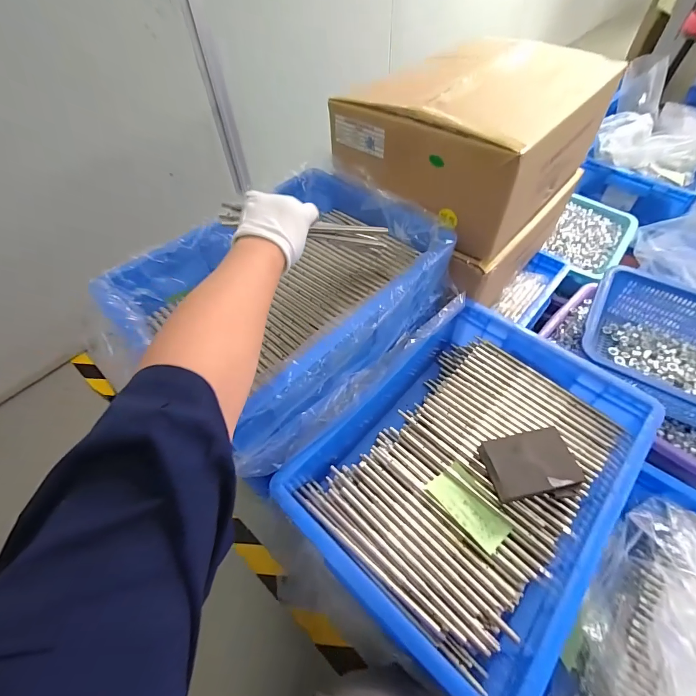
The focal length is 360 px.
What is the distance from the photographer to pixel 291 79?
3.558 ft

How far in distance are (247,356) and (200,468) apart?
0.356ft

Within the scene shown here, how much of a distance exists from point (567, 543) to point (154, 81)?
1.192 m

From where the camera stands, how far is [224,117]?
3.308 ft

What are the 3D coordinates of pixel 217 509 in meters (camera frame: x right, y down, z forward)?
(-0.079, 0.097, 0.214)

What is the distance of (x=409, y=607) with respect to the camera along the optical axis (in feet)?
1.179

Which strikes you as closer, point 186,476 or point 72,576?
point 72,576

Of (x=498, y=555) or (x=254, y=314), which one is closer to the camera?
(x=254, y=314)

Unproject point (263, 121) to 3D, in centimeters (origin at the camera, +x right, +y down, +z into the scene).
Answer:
(-26.1, -69.7, 109.6)

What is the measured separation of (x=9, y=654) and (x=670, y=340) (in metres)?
0.869

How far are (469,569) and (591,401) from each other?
29.9 cm

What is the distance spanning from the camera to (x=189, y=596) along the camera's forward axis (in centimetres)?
17.1

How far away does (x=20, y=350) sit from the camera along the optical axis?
0.919 meters

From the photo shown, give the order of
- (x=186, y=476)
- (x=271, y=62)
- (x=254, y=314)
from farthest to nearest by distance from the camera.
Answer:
1. (x=271, y=62)
2. (x=254, y=314)
3. (x=186, y=476)

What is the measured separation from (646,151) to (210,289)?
1.210 meters

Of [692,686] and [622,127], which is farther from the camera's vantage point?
[622,127]

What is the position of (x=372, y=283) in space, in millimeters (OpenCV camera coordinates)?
(34, -90, 493)

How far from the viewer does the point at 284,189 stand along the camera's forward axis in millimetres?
591

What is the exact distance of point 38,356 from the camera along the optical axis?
3.219ft

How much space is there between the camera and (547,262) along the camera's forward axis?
0.795m

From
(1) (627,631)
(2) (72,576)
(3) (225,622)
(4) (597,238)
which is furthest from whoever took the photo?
(4) (597,238)

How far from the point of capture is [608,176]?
99.2cm

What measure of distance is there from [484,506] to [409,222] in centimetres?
39.5
